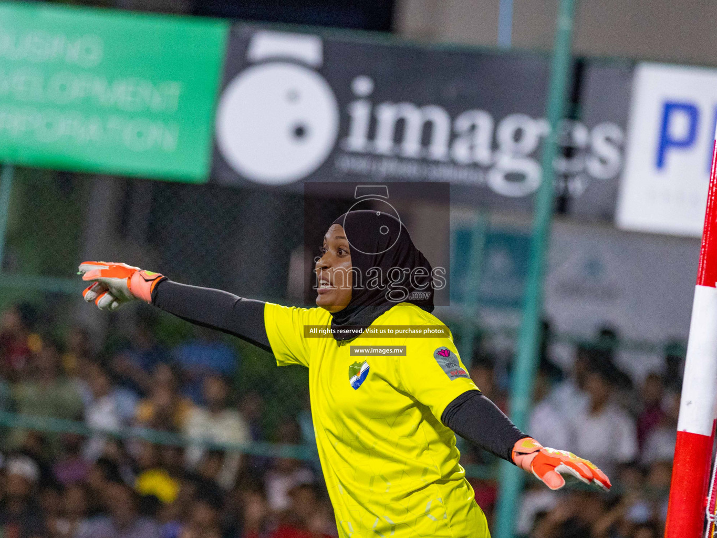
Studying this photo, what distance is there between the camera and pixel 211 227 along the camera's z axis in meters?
19.7

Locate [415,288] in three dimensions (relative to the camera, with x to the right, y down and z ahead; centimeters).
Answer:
(18, 6, 546)

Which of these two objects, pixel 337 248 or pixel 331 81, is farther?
pixel 331 81

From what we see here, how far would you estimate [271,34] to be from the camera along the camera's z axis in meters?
11.9

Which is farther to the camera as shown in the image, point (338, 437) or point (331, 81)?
point (331, 81)

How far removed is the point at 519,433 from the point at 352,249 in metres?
1.03

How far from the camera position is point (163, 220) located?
2167 centimetres

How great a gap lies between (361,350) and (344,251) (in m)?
0.32

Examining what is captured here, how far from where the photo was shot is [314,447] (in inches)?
479

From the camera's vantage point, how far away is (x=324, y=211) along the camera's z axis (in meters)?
15.1

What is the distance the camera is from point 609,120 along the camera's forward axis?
1136 cm

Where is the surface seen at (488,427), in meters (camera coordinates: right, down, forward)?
(0.34, 0.41, 4.52)

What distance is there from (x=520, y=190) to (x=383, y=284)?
247 inches

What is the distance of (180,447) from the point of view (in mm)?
13077

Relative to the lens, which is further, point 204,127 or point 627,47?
point 627,47

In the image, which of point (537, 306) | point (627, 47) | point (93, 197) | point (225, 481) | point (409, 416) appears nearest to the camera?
point (409, 416)

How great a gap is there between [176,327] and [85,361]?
301cm

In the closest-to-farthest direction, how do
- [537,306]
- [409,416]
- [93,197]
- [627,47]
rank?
[409,416] → [537,306] → [627,47] → [93,197]

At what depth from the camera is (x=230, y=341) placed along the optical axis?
16294 millimetres

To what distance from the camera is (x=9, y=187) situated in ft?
40.0

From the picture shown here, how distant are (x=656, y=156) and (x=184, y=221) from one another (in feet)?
30.3

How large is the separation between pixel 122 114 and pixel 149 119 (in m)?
0.20

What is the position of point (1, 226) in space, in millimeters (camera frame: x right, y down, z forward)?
(-2493, -299, 12245)
